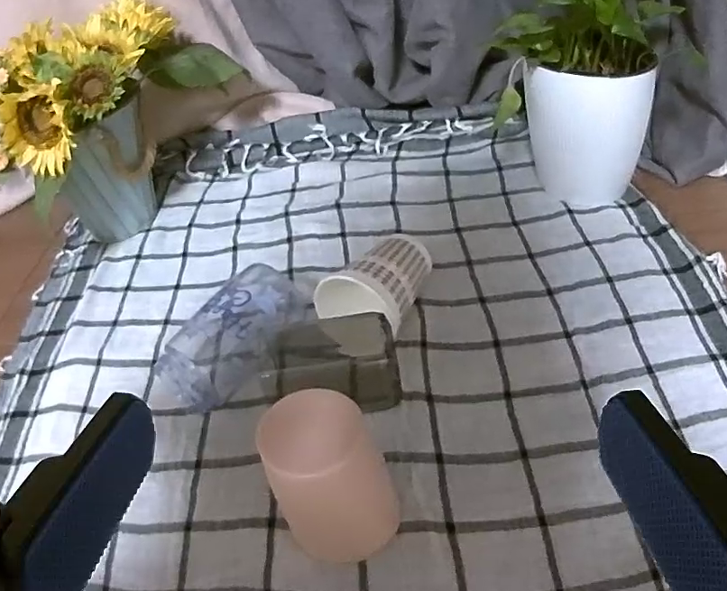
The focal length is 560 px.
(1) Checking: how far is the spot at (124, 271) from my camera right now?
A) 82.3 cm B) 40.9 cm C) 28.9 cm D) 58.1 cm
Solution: D
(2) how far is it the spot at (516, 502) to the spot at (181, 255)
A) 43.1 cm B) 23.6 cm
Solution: A
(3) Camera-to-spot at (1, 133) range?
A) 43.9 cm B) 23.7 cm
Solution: A
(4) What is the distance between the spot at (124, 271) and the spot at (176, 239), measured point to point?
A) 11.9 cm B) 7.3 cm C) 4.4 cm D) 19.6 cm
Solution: B
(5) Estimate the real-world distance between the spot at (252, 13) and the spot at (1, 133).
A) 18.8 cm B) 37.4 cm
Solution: B
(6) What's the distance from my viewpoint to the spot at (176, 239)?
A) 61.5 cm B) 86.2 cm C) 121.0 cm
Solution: A
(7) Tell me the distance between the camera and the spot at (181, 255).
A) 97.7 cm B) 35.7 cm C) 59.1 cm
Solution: C
